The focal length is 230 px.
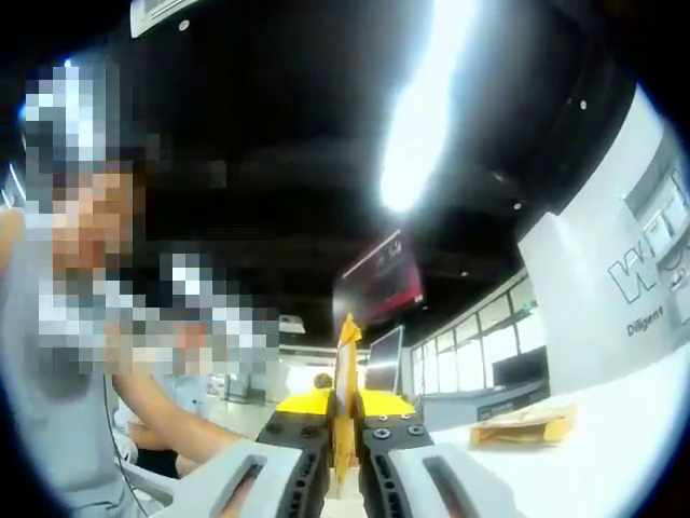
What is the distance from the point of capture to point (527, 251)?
2.263m

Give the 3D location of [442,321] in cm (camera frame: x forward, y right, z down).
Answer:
(469.8, 214.1, 90.3)

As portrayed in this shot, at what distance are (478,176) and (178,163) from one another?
3.208 meters

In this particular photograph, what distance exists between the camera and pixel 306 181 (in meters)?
2.074

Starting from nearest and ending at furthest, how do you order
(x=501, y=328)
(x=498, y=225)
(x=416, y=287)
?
1. (x=416, y=287)
2. (x=498, y=225)
3. (x=501, y=328)

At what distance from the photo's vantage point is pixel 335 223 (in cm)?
248.5

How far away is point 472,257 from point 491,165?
133.7 cm

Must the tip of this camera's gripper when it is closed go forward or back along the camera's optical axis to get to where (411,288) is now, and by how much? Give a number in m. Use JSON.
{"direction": "forward", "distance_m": 0.580}

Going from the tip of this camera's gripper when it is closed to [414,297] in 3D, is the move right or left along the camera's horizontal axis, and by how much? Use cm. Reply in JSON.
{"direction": "right", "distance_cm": 20.0}

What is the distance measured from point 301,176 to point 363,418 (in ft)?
7.457

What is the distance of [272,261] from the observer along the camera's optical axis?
2929mm

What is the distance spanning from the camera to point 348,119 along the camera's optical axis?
5.183ft

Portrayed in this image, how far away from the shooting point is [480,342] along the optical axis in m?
3.763

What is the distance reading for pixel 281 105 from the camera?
1439 millimetres

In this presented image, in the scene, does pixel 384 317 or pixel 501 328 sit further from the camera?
pixel 501 328

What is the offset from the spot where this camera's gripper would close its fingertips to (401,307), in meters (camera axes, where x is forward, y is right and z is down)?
(0.604, 0.170, 0.032)

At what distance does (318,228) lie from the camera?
2534mm

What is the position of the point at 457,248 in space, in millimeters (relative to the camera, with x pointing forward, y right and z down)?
(2714, 1461, -421)

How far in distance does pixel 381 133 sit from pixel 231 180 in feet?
5.129

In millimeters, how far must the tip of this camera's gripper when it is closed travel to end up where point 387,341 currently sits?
761

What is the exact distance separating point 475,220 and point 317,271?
2.194 m

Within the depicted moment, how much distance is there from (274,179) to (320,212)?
619 millimetres

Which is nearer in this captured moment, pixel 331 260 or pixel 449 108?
pixel 449 108

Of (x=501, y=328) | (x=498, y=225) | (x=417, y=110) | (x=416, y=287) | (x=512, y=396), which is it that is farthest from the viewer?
(x=501, y=328)

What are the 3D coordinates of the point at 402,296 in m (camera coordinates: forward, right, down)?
(0.734, 0.185, 0.052)

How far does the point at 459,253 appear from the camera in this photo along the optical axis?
8.964 feet
